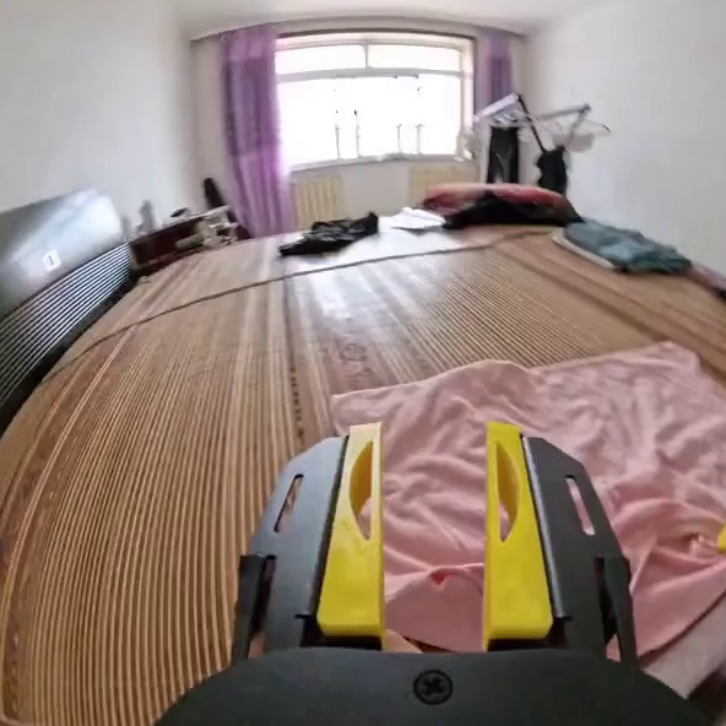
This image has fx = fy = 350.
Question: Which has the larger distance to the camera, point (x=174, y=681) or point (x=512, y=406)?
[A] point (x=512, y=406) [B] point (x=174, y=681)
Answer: A

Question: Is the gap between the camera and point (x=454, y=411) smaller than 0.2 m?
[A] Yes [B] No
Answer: B

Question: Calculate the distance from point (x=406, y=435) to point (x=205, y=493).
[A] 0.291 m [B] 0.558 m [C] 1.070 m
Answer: A

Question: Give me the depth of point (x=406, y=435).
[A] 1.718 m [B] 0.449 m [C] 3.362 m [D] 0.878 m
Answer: B

